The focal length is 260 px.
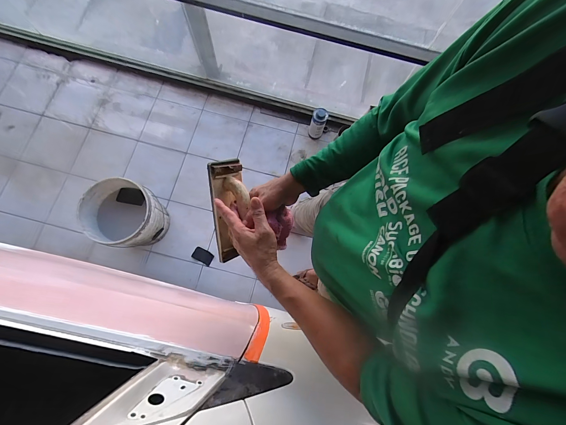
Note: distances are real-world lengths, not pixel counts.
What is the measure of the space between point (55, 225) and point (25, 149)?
1.734 ft

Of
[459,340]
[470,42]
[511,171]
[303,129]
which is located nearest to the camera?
[511,171]

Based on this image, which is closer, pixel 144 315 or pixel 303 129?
pixel 144 315

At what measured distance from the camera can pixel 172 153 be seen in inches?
62.21

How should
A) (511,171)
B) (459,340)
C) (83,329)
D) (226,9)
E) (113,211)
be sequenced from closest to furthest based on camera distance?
(511,171)
(459,340)
(83,329)
(226,9)
(113,211)

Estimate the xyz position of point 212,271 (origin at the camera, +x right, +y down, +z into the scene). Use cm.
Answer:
(-40.2, 33.5, 147.5)

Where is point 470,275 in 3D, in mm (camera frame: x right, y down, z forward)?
(143, 48, 199)

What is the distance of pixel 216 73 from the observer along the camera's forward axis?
1.625m

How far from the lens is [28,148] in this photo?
5.114 feet

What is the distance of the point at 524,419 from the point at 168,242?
5.008 feet

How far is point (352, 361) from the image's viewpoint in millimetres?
370

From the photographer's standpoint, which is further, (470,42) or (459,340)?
(470,42)

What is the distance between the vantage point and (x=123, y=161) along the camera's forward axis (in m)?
1.569

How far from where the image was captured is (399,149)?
1.013ft

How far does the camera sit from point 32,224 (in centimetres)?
148.3

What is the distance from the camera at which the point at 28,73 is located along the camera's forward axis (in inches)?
66.78

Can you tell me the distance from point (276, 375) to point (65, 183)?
171.2 cm

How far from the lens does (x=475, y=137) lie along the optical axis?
0.216 meters

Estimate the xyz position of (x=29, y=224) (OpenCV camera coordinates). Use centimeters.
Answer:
(-144.3, 6.6, 148.1)

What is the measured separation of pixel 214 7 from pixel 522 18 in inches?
48.19

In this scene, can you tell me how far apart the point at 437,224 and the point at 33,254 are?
1266mm

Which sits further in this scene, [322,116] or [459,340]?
[322,116]

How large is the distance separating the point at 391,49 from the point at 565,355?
3.953 feet
